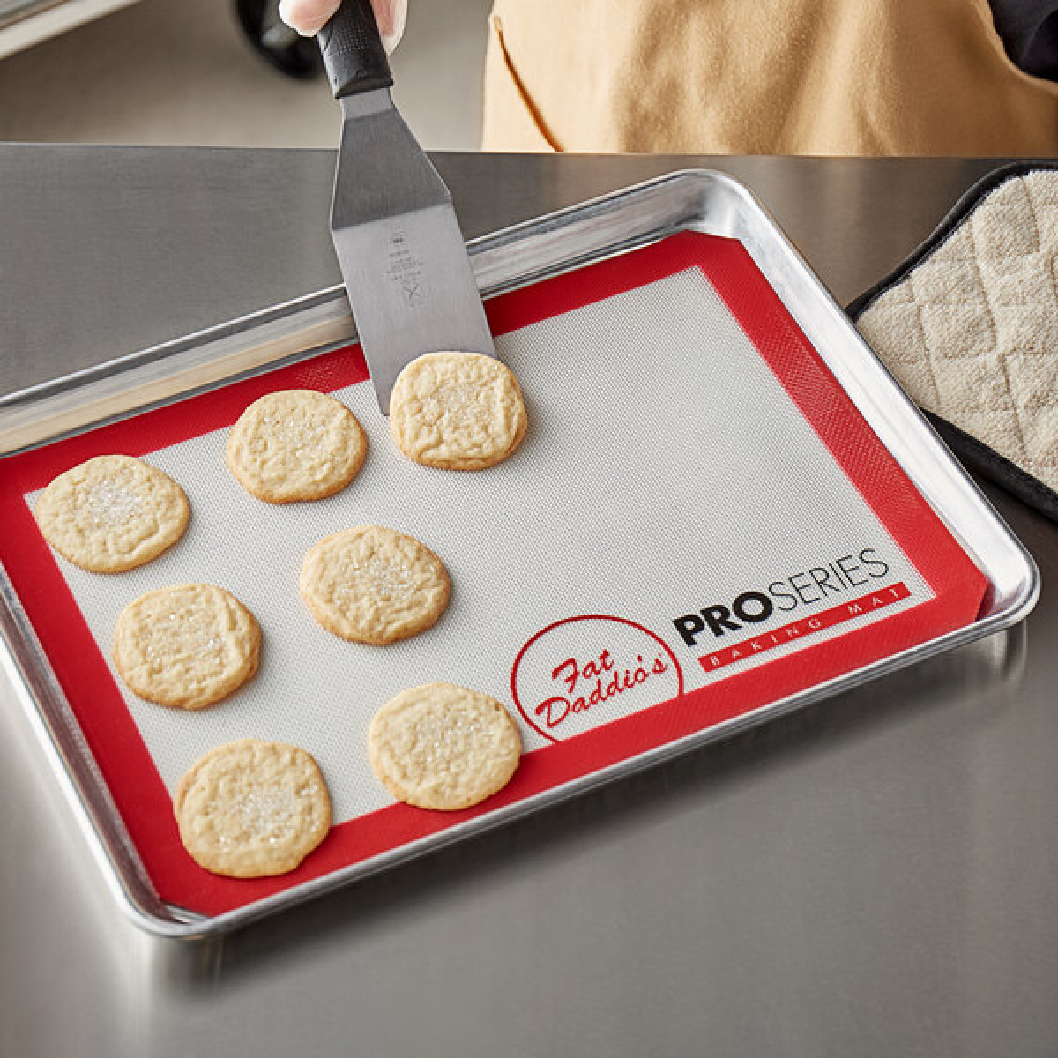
The real-world width of the cookie near (253,808) is close to 7.4 cm.
